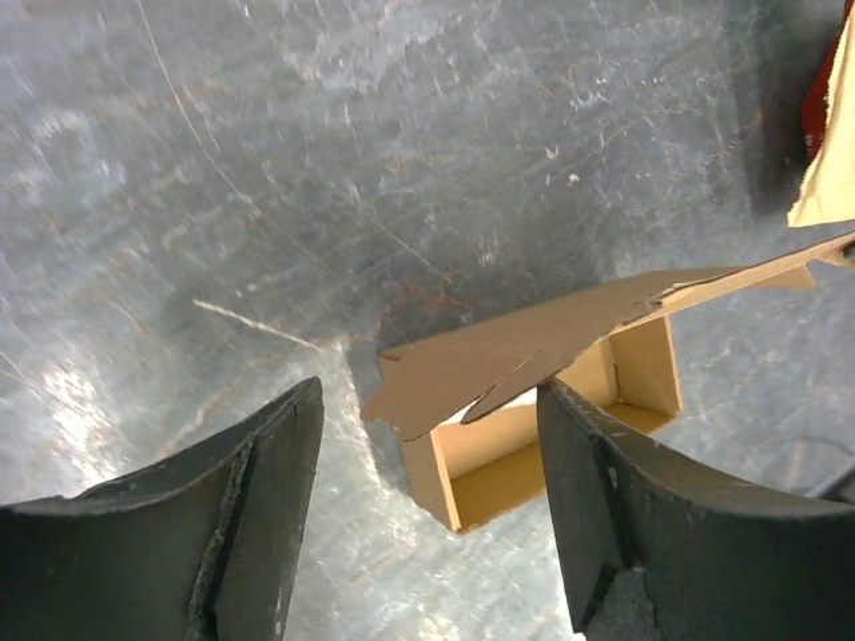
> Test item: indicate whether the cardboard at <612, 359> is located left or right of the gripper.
right
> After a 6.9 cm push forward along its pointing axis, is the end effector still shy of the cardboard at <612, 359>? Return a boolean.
true
